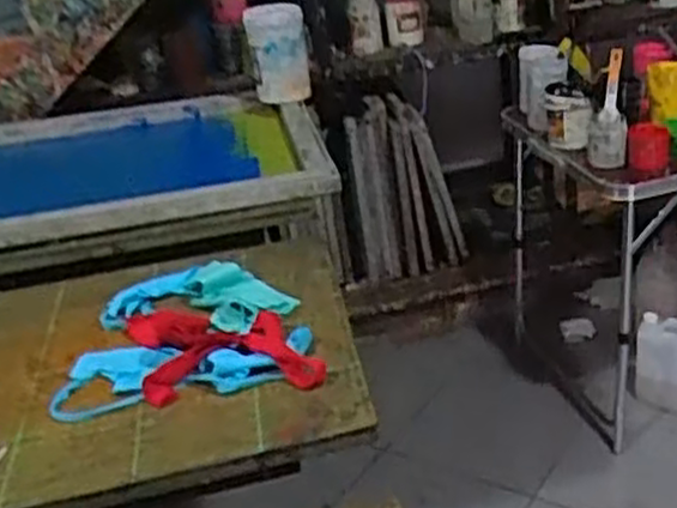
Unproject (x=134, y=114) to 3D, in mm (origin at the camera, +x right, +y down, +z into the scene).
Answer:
(-329, -234, 1557)

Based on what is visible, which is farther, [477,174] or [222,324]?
[477,174]

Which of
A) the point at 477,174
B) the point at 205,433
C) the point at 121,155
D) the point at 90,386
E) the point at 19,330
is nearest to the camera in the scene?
the point at 205,433

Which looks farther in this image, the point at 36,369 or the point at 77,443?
the point at 36,369

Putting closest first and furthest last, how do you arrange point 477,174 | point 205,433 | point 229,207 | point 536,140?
point 205,433 < point 229,207 < point 536,140 < point 477,174

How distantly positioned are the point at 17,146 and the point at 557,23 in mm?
1242

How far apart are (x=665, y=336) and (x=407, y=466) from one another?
0.651m

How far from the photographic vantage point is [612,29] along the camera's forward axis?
2.318m

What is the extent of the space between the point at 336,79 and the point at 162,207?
127.5cm

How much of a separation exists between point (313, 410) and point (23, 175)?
920 mm

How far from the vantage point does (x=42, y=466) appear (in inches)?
30.88

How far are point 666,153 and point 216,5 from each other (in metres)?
1.204

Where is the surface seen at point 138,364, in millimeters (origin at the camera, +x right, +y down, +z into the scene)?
(-184, 105, 893)

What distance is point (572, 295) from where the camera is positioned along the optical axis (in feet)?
7.624

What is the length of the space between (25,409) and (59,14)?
4.510ft

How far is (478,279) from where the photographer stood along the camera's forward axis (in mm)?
2402

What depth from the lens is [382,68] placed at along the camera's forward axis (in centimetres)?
240.5

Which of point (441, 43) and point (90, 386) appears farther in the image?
point (441, 43)

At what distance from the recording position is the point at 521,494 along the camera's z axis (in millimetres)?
1942

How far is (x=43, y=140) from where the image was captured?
5.074 ft

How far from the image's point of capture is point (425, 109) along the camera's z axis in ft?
8.369

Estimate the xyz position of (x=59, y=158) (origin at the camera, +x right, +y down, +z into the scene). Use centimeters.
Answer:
(-44.2, -15.7, 154.7)

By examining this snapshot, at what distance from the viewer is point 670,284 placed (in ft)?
7.877
